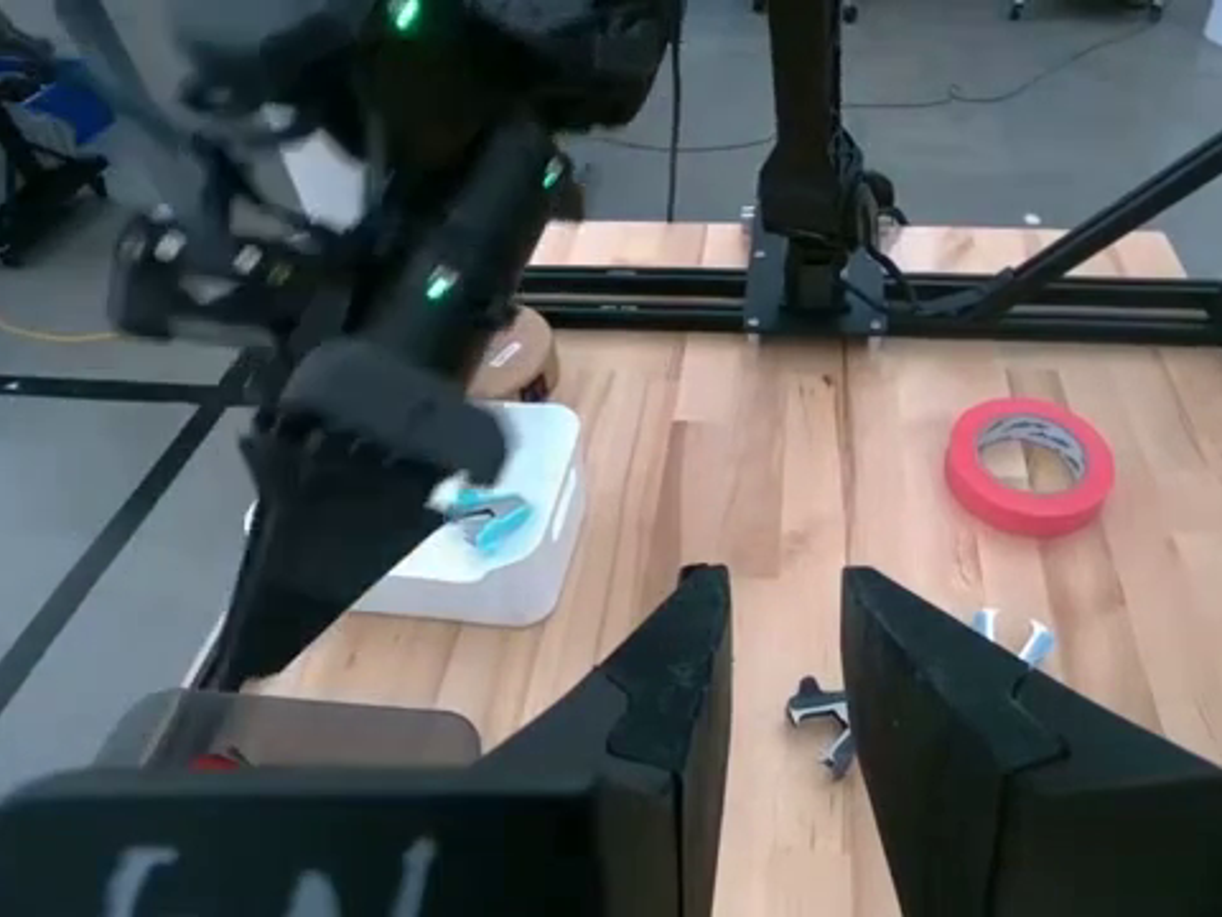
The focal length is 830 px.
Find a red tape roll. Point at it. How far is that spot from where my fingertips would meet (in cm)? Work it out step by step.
Where the fingertips would meet: pixel (790, 611), depth ≈ 11.0 cm
Red tape roll: pixel (1009, 419), depth ≈ 64.0 cm
Forward = object depth - fingertip depth = 64.0 - 11.0 = 53.0 cm
Right of the fingertips ≈ 21.9 cm
Down from the fingertips ≈ -5.6 cm
Straight-line distance = √(forward² + right² + down²) = √(53.0² + 21.9² + (-5.6)²) = 57.6 cm
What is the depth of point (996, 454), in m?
0.642
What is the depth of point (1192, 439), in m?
0.646
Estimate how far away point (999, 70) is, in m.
3.098
